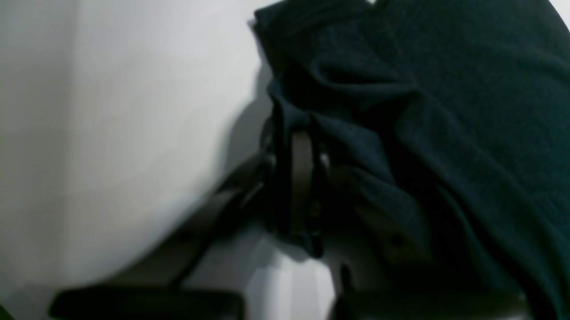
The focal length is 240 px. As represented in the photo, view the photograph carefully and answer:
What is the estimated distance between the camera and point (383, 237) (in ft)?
0.199

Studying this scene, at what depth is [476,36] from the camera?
0.150 metres

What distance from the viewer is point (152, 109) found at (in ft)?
0.355

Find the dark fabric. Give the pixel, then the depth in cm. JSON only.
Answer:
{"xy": [445, 88], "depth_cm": 14.6}

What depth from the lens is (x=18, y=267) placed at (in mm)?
93

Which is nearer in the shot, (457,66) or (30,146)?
(30,146)

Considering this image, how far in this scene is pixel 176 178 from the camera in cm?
10.8

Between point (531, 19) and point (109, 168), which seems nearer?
point (109, 168)

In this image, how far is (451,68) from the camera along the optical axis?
14.7 cm

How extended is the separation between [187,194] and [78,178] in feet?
0.143

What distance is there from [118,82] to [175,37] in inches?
1.30

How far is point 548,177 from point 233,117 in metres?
0.194

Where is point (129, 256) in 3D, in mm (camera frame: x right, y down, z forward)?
(-68, 40, 102)

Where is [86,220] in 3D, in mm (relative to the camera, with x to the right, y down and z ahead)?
(-85, 24, 99)

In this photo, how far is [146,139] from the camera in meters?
0.107

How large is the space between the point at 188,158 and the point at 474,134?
0.162 m

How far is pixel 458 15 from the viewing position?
149 mm

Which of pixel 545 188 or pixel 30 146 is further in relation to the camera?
pixel 545 188
